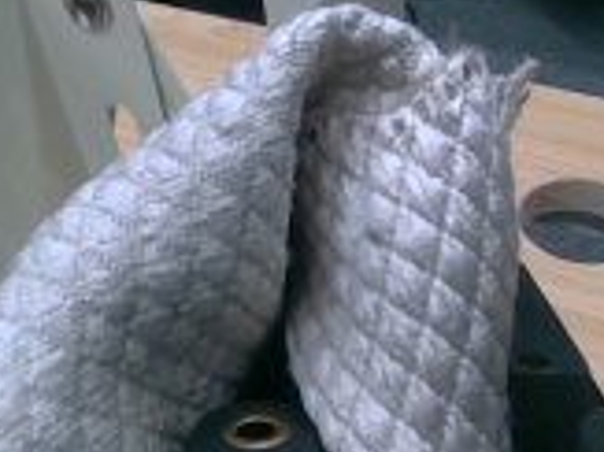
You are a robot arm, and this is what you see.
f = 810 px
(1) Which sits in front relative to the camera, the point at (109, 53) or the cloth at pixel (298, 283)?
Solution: The cloth at pixel (298, 283)
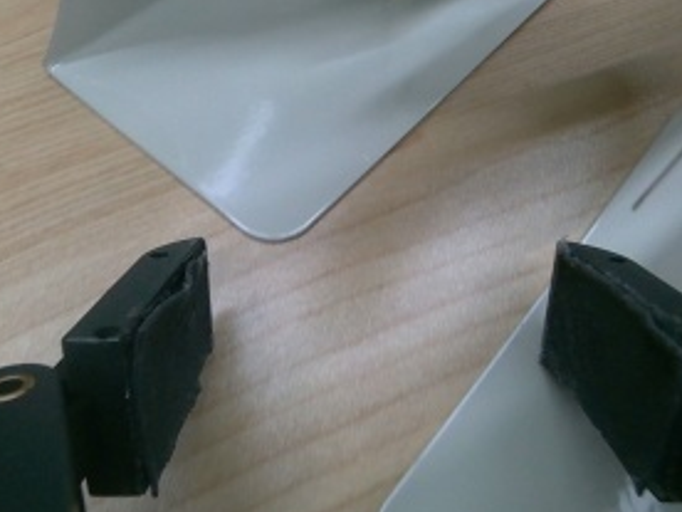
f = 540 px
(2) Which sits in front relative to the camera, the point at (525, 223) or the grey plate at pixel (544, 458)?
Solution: The grey plate at pixel (544, 458)
